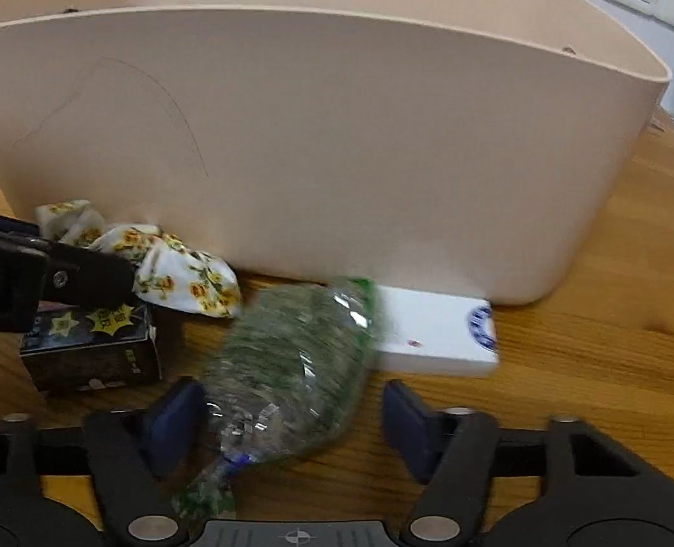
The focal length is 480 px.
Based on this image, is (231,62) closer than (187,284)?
Yes

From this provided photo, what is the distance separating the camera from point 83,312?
0.489 feet

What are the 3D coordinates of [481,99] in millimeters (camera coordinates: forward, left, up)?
(121, -40, 48)

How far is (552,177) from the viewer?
139 mm

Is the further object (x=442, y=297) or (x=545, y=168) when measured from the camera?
(x=442, y=297)

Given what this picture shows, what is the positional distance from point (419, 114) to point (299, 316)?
2.71 inches

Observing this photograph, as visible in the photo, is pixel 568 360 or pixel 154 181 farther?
pixel 568 360

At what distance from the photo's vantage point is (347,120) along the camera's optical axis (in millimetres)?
132

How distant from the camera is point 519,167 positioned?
0.137m

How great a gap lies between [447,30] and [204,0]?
246mm

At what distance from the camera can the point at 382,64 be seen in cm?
11.6

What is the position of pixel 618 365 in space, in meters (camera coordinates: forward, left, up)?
(0.186, -0.128, -0.041)

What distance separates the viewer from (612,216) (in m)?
0.264

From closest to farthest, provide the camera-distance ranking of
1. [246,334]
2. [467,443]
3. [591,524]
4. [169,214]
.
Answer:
[591,524], [467,443], [246,334], [169,214]

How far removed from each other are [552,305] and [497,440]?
14.2 centimetres

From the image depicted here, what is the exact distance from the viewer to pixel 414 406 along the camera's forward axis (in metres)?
0.107

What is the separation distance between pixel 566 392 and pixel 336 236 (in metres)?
0.113

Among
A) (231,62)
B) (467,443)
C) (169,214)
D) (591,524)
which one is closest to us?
(591,524)

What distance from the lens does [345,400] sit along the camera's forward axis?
13.3cm

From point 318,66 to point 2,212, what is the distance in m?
0.214

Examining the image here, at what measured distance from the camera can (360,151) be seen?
5.49 inches

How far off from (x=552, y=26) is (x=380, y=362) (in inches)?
8.66

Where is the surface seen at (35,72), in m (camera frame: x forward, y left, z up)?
(0.126, 0.099, 0.068)
